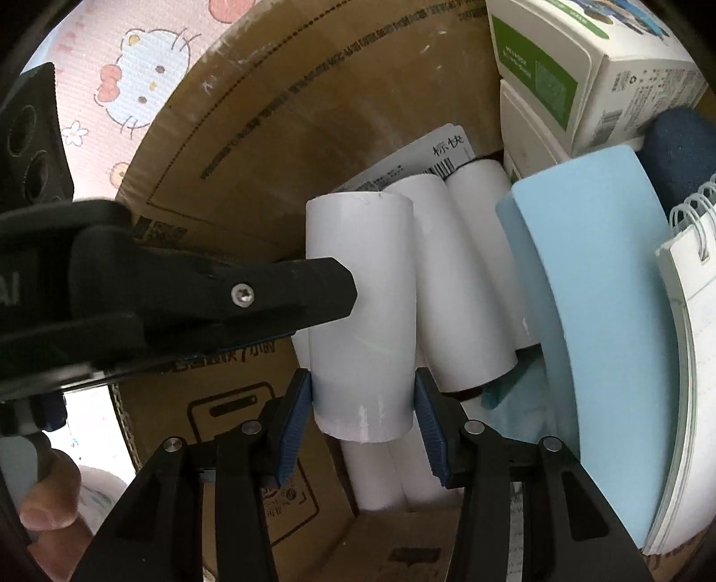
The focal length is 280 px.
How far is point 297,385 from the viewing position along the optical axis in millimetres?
103

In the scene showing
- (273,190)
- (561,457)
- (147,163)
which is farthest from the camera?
(273,190)

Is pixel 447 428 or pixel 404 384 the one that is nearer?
pixel 447 428

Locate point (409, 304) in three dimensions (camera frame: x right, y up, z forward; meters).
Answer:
(0.022, -0.002, 0.114)

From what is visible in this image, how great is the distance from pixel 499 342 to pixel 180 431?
0.170 metres

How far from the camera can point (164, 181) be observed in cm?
10.9

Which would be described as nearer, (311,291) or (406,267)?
(311,291)

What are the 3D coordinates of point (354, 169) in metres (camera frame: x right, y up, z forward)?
(-0.002, 0.077, 0.148)

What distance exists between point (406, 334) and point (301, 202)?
107 millimetres

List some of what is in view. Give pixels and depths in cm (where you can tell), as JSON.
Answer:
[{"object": "box", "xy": [291, 134]}, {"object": "roll", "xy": [376, 250], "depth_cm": 10.6}, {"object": "spiral notepad", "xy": [689, 336]}, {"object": "light blue book", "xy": [595, 313]}]

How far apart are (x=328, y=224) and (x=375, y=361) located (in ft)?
0.186

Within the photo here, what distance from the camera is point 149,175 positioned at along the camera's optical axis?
0.332 ft

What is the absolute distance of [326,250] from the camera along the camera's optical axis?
0.107 m

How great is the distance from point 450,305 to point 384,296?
43 mm

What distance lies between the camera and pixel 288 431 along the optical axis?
0.261 feet

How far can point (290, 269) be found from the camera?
0.074 meters

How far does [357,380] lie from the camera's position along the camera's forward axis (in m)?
0.105

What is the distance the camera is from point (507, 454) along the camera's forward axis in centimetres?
6.2
